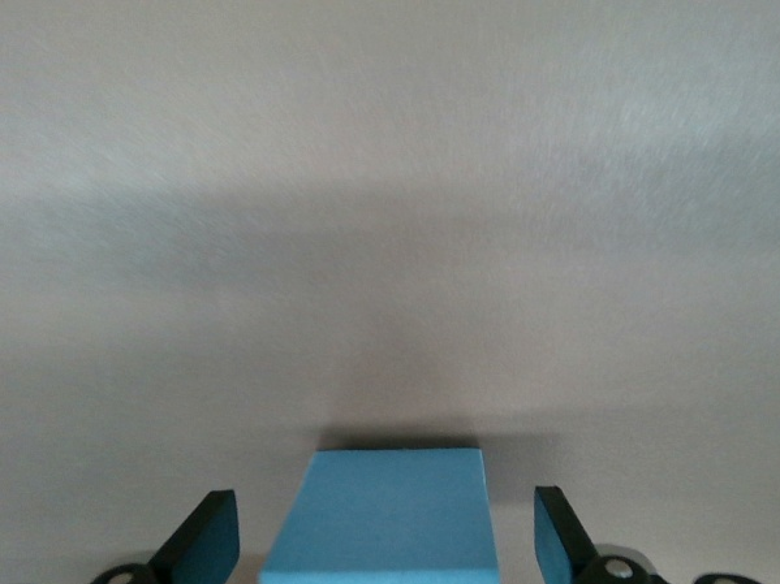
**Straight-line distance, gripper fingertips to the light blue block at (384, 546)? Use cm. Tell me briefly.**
roughly 3.8 cm

